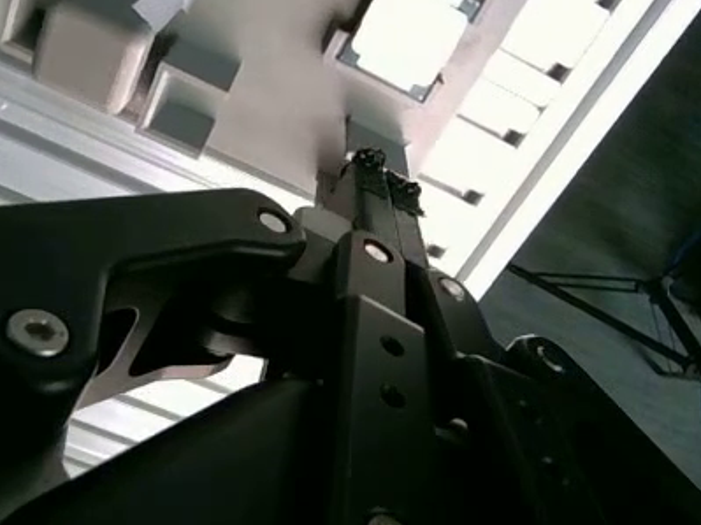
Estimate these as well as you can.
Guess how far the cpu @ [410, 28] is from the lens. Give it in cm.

31.7 cm

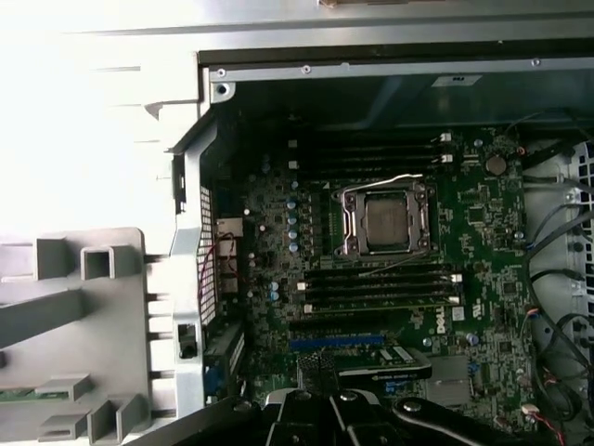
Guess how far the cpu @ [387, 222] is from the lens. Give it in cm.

35.6 cm

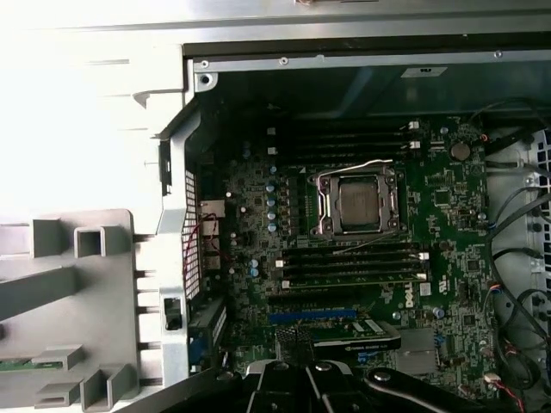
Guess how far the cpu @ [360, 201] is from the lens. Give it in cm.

35.5 cm

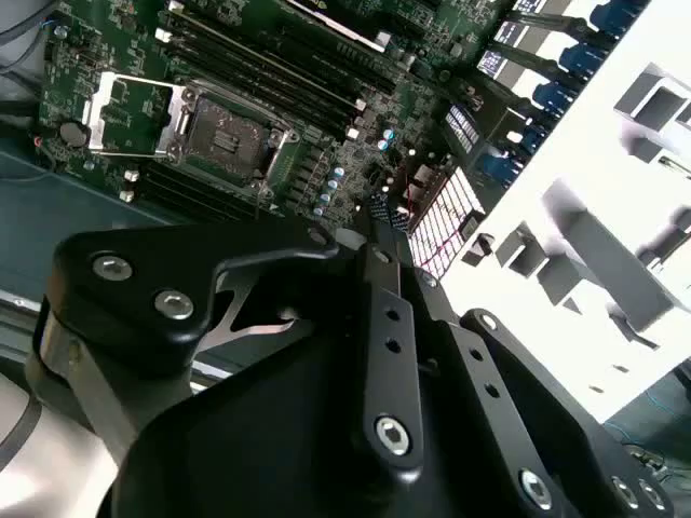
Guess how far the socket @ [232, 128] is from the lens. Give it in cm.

33.8 cm

